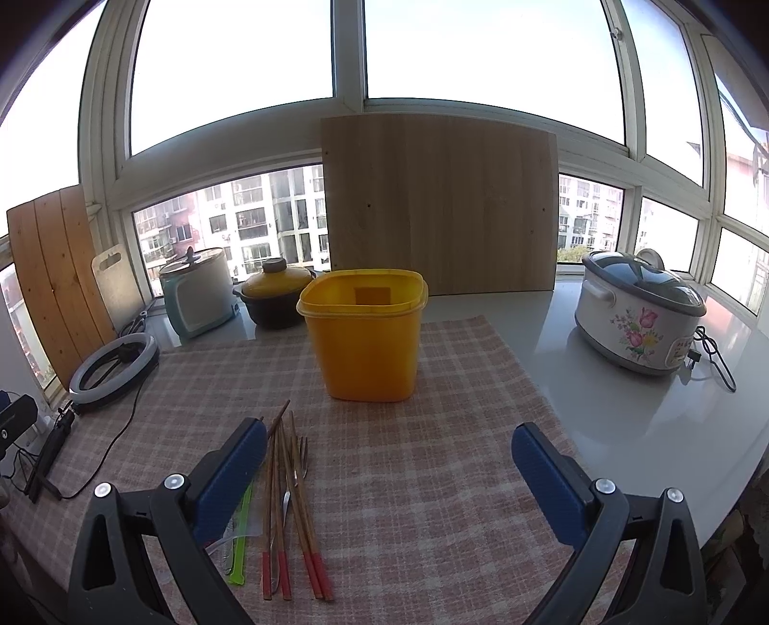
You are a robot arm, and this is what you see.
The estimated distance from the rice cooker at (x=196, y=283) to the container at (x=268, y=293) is 17.0 cm.
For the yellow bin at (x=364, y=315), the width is 12.4 cm.
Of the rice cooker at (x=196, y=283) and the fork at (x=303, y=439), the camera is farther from the rice cooker.
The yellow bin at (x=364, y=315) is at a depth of 29.6 cm.
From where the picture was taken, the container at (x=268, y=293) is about 51.5 cm away.
